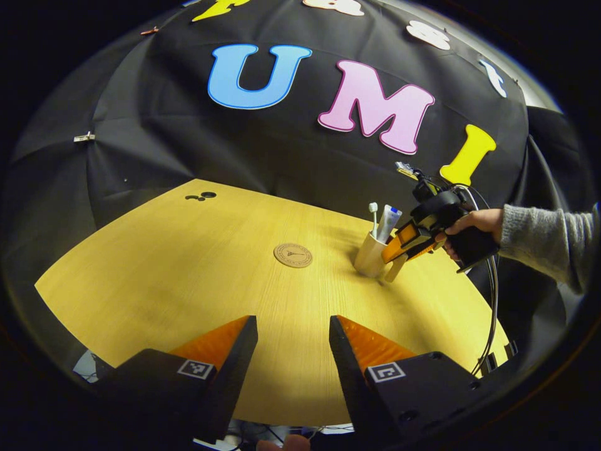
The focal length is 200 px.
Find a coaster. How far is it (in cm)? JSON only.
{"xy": [290, 252], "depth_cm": 46.1}
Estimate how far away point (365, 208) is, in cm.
75.1
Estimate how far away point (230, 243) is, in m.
0.43
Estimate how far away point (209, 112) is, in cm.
51.5
